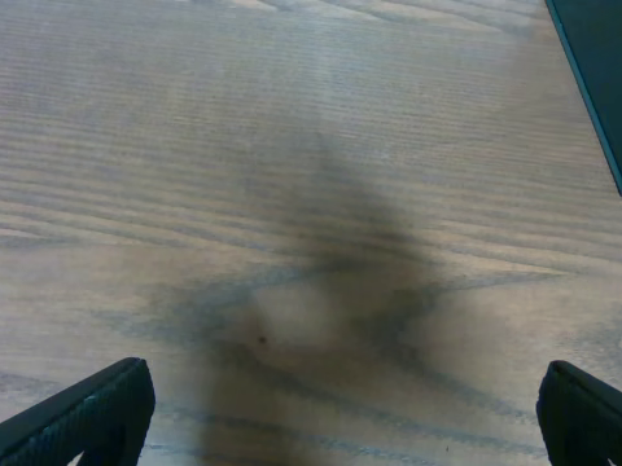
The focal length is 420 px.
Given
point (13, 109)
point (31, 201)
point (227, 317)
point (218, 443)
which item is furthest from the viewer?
point (13, 109)

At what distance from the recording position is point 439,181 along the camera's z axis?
0.234 meters

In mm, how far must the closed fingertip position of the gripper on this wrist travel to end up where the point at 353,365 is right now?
101

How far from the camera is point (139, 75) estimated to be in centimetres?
26.3

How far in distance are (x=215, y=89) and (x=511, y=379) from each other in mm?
227

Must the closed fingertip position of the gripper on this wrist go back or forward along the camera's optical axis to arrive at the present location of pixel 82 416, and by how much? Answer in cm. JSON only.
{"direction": "back", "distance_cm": 2.1}

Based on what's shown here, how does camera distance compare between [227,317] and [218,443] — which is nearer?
[218,443]

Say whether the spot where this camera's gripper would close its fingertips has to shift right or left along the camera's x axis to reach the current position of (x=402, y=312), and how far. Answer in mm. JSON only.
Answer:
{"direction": "right", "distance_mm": 38}

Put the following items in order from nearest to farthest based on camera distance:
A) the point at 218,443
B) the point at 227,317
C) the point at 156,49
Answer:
the point at 218,443
the point at 227,317
the point at 156,49

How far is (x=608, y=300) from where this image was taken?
0.205 metres

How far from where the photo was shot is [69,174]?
23.3 centimetres

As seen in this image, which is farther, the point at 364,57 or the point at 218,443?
the point at 364,57

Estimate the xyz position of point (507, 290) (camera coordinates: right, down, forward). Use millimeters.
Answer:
(100, 29, 207)

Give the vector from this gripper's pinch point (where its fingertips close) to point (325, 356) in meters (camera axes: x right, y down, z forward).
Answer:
(0.001, 0.023, 0.099)

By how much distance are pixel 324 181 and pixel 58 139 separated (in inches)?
5.87

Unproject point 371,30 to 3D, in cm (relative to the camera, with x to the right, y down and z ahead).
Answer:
(4.1, -13.8, 28.3)

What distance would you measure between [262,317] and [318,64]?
0.166 m

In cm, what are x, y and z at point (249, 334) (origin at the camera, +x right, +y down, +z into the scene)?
(-2.8, 4.7, 19.8)

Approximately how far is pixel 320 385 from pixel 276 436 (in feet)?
0.092

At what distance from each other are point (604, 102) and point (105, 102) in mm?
300

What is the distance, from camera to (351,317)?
201 mm

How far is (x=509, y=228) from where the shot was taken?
22.2 cm

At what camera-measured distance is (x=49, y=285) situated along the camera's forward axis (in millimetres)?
207

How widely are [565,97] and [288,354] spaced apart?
0.239m

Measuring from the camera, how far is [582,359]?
19.3 cm

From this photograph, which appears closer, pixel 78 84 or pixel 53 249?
pixel 53 249

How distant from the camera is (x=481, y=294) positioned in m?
0.206
